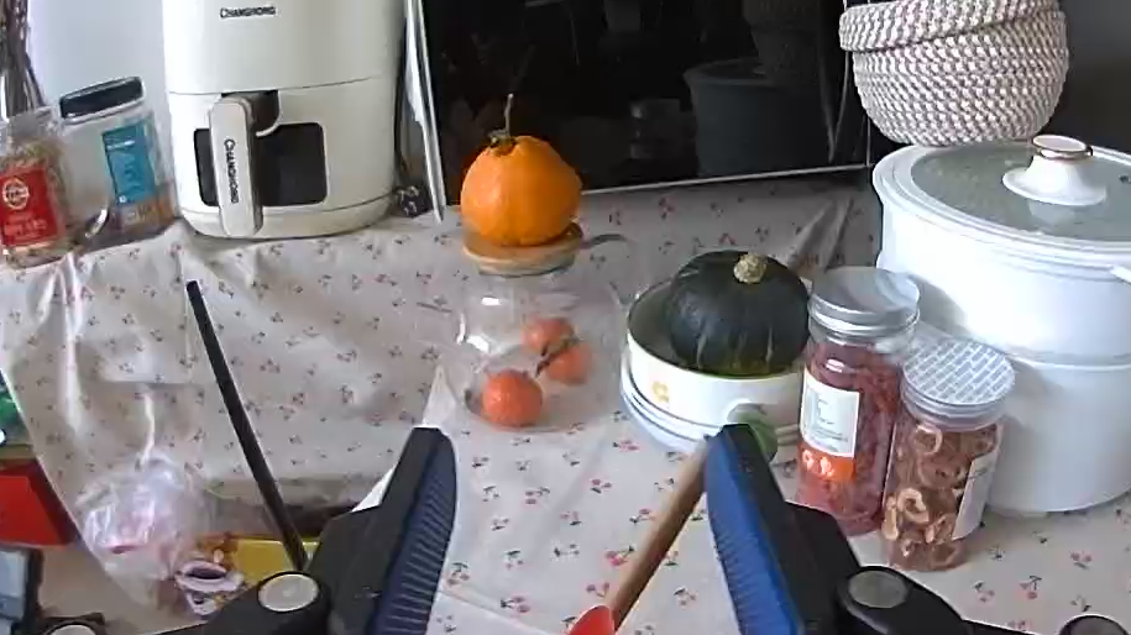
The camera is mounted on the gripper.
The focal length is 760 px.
Let me know the depth of the squash at [521, 195].
It's 19.1 inches away.
Judging by the image, how wide do you think the squash at [521, 195] is?
About 2.9 inches.
How far is the white pot at [1057, 251] away from the squash at [521, 195]?
I get 12.6 inches.
What's the distance from my viewpoint to the fruit jar at [858, 313]?
The depth is 14.0 inches.
